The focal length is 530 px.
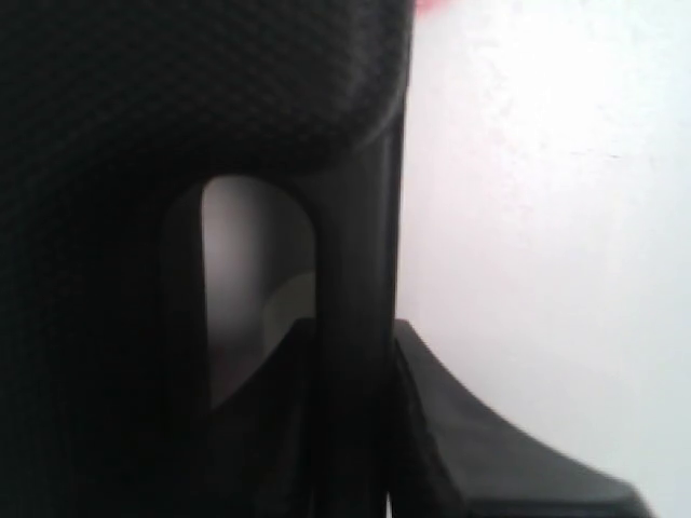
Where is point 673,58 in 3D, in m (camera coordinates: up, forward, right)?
(0.039, 0.117, 0.072)

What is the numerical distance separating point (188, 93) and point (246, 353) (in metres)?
0.085

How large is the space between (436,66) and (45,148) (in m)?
0.081

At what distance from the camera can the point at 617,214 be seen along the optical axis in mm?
126

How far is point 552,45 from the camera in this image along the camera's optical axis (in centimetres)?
11.6

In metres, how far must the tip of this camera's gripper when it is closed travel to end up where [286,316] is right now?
0.024

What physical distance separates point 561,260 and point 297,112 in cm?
8.9

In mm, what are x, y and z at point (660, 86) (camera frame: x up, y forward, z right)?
(33, 119, 70)

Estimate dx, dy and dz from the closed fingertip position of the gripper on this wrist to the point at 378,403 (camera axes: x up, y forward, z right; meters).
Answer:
(0.007, -0.035, 0.004)

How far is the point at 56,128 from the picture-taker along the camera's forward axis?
6.2cm

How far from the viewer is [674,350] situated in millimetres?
136

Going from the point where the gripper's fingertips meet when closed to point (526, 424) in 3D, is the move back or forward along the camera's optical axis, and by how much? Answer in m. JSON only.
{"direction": "forward", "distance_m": 0.021}

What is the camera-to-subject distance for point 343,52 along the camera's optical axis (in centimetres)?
6.3

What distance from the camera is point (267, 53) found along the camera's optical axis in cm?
6.2

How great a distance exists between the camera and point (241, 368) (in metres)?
0.135

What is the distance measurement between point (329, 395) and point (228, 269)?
5.4 centimetres

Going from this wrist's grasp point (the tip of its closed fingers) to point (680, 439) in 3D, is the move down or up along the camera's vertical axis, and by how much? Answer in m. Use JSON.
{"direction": "down", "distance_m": 0.020}

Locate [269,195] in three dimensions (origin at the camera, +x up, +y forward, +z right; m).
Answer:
(0.010, 0.124, -0.018)

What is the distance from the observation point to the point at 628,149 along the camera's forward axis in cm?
12.3

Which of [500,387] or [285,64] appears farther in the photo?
[500,387]

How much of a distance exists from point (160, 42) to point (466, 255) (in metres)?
0.088

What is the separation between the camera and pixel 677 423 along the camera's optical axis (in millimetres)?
141

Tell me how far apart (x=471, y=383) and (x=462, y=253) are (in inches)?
1.39

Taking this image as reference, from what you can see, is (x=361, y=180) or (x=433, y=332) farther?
(x=433, y=332)
